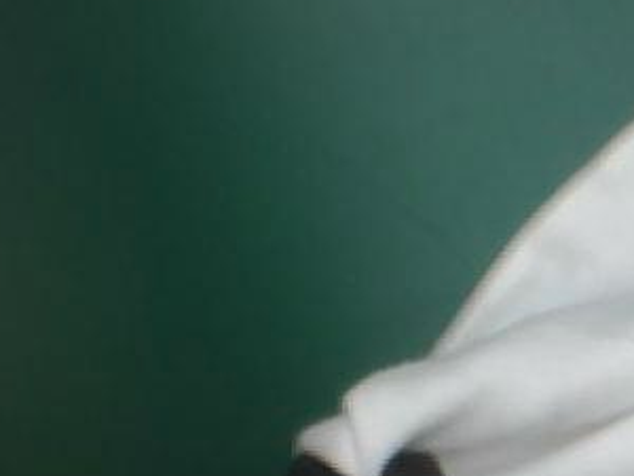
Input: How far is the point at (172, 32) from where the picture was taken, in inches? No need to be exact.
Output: 18in
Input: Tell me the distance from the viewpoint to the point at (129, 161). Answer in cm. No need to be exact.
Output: 45cm
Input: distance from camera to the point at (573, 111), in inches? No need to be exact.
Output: 17in
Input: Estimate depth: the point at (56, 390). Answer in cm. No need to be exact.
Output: 43cm
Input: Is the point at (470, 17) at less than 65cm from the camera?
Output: yes
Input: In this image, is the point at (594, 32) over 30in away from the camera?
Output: no
